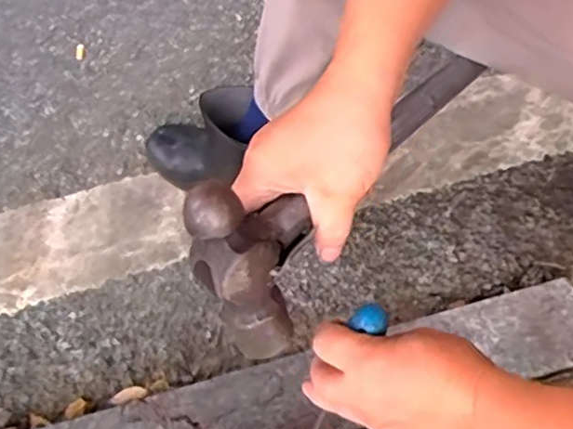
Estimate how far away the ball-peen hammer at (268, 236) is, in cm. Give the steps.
Edges: (458, 55), (245, 355)
Physical size across the line of sight ≈ 24.6 cm
Apparent size = √((458 - 245)² + (355 - 55)²) = 368 px
Focal length ≈ 600 px
Distance = focal length · physical size / apparent size = 600 · 24.6 / 368 = 40.1 cm
